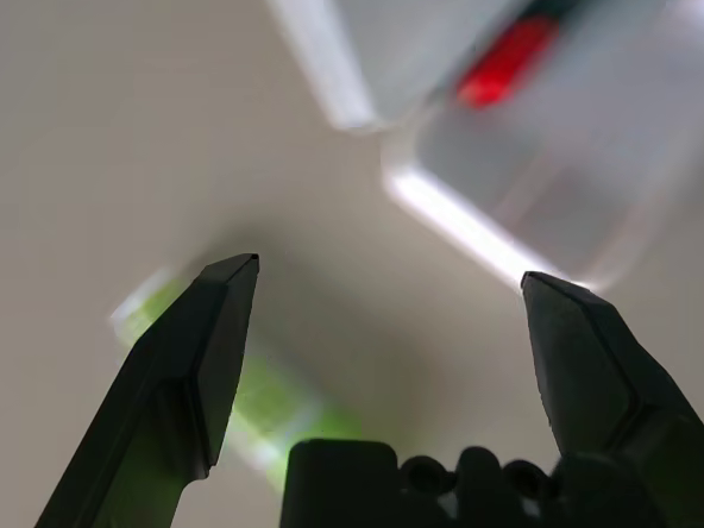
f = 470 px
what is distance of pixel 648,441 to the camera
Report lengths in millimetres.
73 mm or so.
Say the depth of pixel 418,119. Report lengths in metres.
Around 0.178 m.
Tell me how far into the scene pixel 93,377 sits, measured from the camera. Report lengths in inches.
It's 7.0 in away.
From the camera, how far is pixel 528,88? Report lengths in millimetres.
Its depth is about 178 mm.
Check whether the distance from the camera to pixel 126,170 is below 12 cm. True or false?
false
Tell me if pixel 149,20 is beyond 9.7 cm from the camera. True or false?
true
